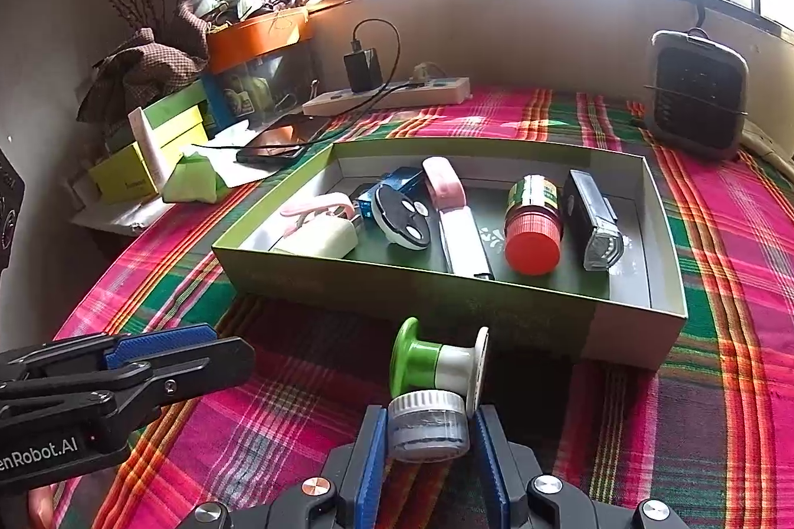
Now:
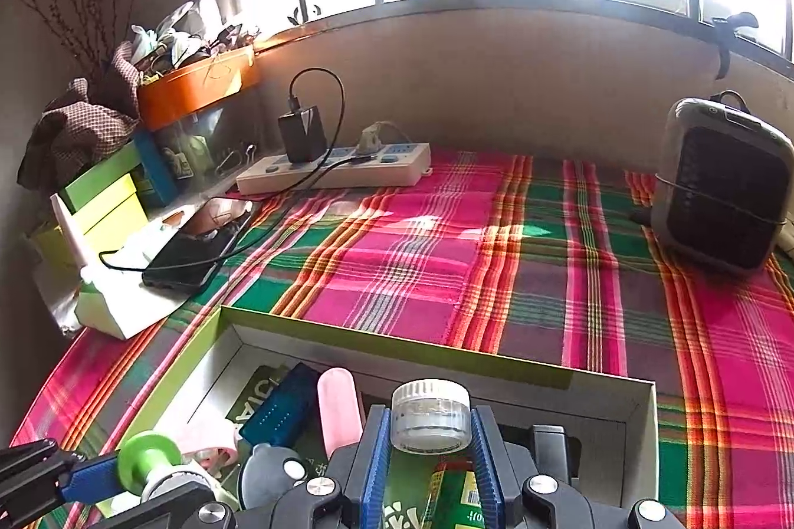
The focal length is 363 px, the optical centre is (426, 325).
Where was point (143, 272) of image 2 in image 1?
[238, 151]
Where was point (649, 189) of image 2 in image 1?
[644, 109]
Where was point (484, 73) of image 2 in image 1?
[509, 27]
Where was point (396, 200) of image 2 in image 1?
[448, 109]
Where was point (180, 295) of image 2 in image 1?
[273, 166]
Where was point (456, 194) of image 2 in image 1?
[495, 107]
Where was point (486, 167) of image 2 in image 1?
[515, 95]
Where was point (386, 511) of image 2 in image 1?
[477, 232]
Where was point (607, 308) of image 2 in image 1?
hidden
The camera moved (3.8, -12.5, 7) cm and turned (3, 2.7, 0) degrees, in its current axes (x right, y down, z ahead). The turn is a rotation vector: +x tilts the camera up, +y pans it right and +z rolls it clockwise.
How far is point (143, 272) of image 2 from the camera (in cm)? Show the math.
In image 1: (238, 151)
Lens distortion: too large to triangulate
Depth by eye ≈ 25.7 cm
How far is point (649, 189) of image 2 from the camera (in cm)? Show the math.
In image 1: (644, 109)
Lens distortion: too large to triangulate
Depth by eye ≈ 33.2 cm
